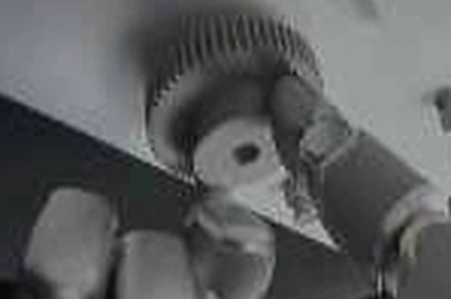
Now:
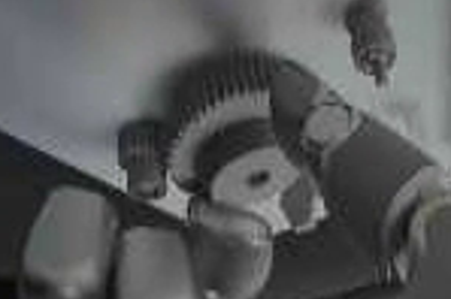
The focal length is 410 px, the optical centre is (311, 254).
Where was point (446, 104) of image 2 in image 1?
out of view
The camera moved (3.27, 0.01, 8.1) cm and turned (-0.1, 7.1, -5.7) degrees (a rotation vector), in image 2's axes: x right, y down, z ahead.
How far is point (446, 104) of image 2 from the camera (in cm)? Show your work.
In image 1: out of view, so can't triangulate
Depth by eye ~ 17.3 cm
